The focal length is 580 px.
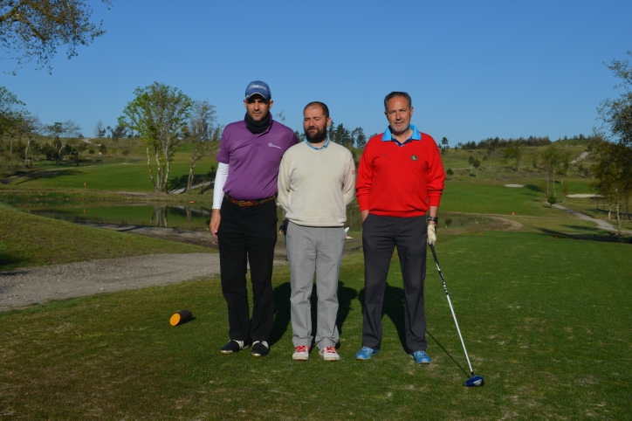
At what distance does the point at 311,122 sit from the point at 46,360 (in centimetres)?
334

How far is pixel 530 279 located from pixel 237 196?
736 cm

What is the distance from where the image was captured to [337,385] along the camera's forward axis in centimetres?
466

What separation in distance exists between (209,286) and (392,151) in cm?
642

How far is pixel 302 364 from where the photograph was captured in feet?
17.3

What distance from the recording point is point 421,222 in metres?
5.59

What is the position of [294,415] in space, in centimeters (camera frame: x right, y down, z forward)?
(-15, 142, 400)

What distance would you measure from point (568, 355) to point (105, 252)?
15.1 metres

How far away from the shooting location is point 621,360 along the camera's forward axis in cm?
549

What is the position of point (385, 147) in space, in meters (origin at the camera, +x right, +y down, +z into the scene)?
(0.68, -0.62, 5.64)

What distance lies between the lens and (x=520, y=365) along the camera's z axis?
5246 millimetres

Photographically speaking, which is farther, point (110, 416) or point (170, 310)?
point (170, 310)

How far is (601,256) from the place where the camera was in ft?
57.3

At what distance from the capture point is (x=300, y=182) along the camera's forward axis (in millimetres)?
5590

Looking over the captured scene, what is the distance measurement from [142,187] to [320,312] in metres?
71.1

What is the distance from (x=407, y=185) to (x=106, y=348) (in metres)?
3.43

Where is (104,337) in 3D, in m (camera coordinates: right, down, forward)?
(-2.32, 1.39, 6.31)

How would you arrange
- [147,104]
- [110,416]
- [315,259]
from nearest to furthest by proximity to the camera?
1. [110,416]
2. [315,259]
3. [147,104]

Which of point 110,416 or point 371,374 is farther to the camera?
point 371,374

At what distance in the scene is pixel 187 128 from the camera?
6712 centimetres

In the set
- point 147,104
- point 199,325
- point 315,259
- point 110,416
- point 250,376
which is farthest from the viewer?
point 147,104

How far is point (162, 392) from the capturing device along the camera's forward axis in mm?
4441

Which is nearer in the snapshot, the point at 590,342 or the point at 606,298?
the point at 590,342
